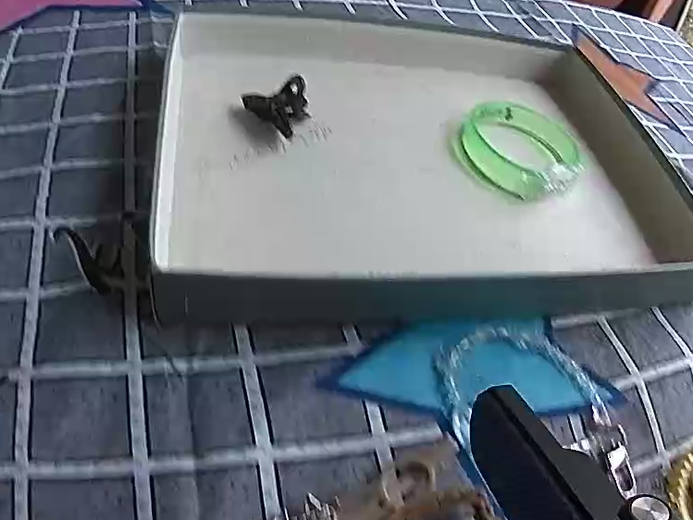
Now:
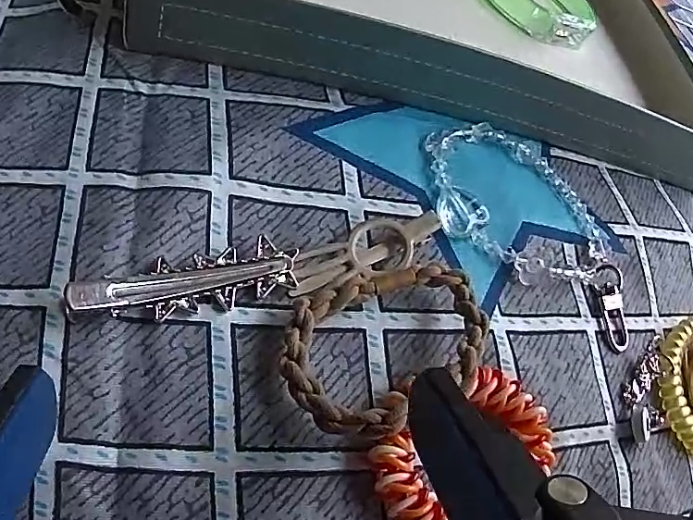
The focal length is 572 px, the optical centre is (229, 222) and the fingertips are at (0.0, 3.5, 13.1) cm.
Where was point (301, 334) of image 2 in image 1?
out of view
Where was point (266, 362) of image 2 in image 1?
out of view
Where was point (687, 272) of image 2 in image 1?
[691, 395]
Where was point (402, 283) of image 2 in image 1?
[429, 509]
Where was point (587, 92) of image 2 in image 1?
[585, 276]
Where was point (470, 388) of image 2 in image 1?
out of view
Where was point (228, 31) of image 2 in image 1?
[247, 306]
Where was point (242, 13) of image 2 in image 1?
[258, 291]
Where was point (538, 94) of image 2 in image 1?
[536, 289]
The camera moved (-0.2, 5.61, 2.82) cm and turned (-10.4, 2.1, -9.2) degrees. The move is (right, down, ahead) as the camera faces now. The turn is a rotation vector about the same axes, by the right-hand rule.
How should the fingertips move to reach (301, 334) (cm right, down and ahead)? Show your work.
Same point in image 1: out of view, so can't triangulate
Estimated depth ≈ 14.0 cm
Right of the camera = (x - centre x) * depth / focal length = (301 - 229) * 14.0 / 572 = 1.8 cm
Down from the camera = (y - centre y) * depth / focal length = (334 - 222) * 14.0 / 572 = 2.7 cm
From the fingertips = (right, down, depth) - fingertips = (1.8, 2.7, 14.0) - (0.0, 3.5, 13.1) = (1.8, -0.8, 0.9) cm
Would the fingertips close on that exact spot? maybe
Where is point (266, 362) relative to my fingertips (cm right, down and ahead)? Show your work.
Same point in image 1: out of view, so can't triangulate
Estimated depth ≈ 14.3 cm
Right of the camera = (x - centre x) * depth / focal length = (266 - 229) * 14.3 / 572 = 0.9 cm
Down from the camera = (y - centre y) * depth / focal length = (362 - 222) * 14.3 / 572 = 3.5 cm
From the fingertips = (right, down, depth) - fingertips = (0.9, 3.5, 14.3) - (0.0, 3.5, 13.1) = (0.9, 0.0, 1.2) cm
Would the fingertips close on that exact spot? maybe
